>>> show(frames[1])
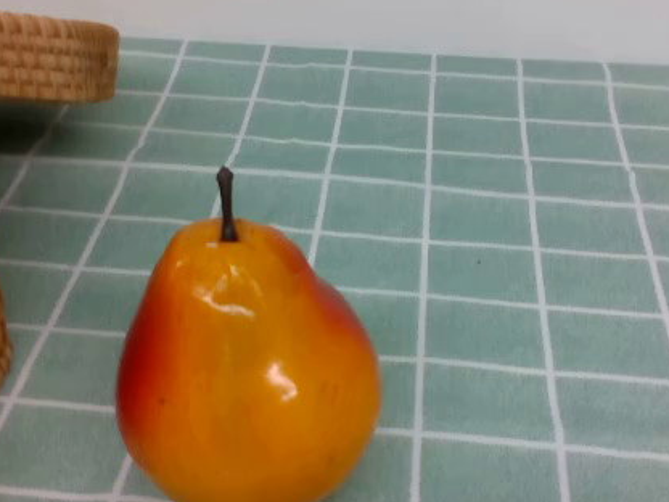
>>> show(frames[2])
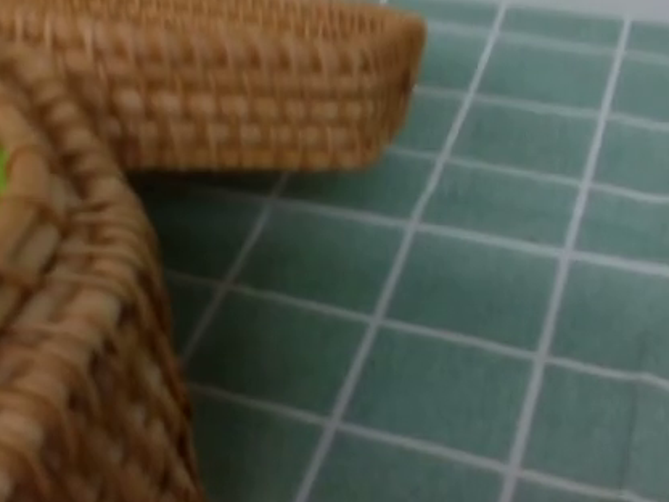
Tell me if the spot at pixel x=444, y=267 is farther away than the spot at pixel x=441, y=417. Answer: yep
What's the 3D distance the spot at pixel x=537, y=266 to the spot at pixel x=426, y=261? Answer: 4 centimeters
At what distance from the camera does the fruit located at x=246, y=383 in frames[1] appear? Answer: 28 centimeters
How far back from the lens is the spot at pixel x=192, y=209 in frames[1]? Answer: 46 centimeters
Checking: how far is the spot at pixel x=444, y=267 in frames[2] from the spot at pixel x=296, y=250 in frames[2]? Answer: 5 centimeters
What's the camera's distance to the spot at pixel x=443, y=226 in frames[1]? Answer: 47 centimeters
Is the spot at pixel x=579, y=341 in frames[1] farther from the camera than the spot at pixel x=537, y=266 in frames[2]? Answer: yep
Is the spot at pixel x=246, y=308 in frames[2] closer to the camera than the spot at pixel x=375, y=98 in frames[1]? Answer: yep
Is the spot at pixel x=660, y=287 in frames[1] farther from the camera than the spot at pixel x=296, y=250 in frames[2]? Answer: yep
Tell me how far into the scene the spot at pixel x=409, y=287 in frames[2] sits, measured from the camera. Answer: 31 centimeters
